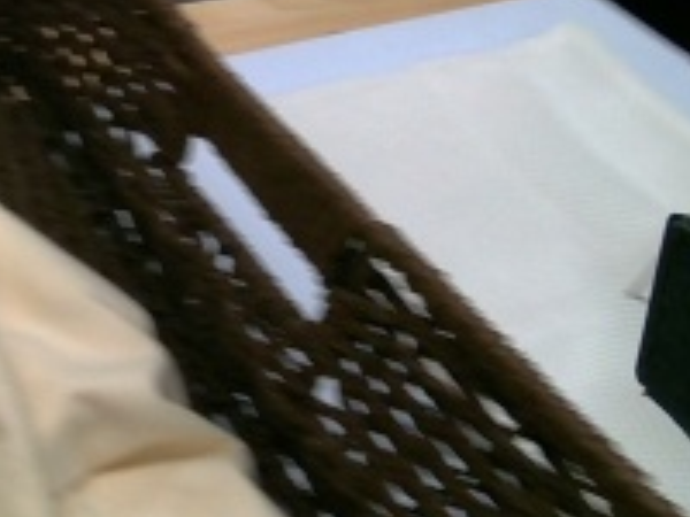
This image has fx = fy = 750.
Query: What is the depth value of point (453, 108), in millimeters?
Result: Roughly 461 millimeters from the viewpoint.
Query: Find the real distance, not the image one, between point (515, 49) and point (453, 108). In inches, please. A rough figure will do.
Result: approx 4 inches
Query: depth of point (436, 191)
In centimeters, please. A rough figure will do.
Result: Approximately 40 centimeters.
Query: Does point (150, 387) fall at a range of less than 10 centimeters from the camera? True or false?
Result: false
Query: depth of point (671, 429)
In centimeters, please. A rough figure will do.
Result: I'd estimate 35 centimeters.
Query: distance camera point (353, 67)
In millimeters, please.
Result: It's 459 millimeters away.
